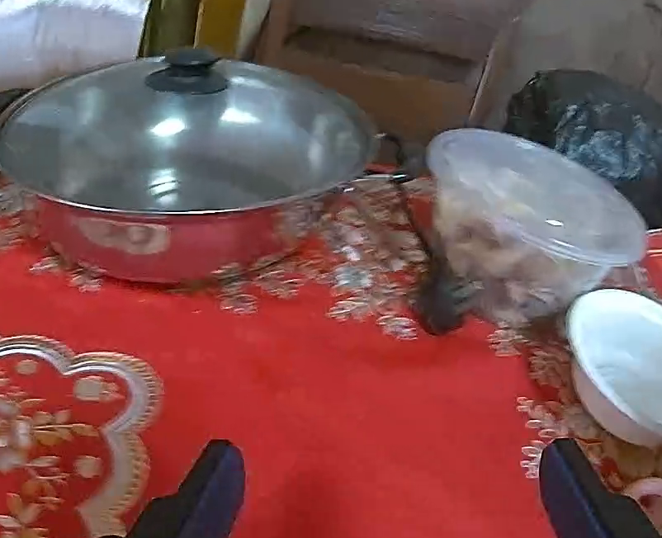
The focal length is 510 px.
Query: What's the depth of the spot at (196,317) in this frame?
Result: 30.3 cm
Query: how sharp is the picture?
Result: fairly soft and a bit blurry
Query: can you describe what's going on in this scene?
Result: a red cloth with a gold and silver floral pattern covers the surface. on it are a wide red pan with a glass lid, a clear plastic tub with food-like contents, and a white bowl. a black plastic bag sits in the background, and dark gripper tips show at the bottom edge.
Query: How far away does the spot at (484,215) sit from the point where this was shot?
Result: 30.2 cm
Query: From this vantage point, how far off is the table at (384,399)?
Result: 28.0 cm
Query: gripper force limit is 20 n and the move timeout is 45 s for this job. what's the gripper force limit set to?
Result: 20 n
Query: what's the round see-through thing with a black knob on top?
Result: it's the glass lid of a pan.
